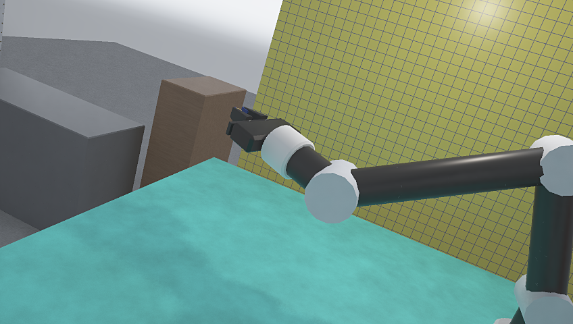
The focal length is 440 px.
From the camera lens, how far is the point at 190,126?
170.9 centimetres

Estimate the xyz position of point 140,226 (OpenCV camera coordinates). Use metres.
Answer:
(-0.228, 0.100, 0.688)

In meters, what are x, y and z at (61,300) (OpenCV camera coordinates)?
(-0.255, 0.156, 0.500)

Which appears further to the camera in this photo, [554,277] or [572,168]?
[554,277]

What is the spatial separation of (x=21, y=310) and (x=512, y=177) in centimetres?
59.0

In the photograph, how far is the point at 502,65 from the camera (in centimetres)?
99.7

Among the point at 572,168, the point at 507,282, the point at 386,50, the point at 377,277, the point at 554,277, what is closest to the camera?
the point at 572,168

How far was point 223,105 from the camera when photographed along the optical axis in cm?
183.6

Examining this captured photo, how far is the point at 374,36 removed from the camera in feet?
3.52

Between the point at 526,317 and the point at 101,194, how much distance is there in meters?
1.54

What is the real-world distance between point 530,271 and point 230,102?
1454 millimetres

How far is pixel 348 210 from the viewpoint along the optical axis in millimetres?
541

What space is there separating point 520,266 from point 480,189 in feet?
2.12

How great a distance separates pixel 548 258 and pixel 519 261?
1.773 ft

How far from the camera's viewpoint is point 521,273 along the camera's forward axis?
3.538 ft

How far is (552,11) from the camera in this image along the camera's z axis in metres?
0.94

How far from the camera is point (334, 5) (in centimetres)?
108.8

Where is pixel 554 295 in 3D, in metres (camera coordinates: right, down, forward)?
(0.358, 0.179, 0.591)

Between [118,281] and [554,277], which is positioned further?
[554,277]

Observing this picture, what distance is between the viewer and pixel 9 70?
6.528 feet

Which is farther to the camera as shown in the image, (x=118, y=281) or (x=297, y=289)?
(x=297, y=289)

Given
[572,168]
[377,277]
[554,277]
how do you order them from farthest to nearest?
[377,277] > [554,277] > [572,168]

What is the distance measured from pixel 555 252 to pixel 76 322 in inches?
23.45
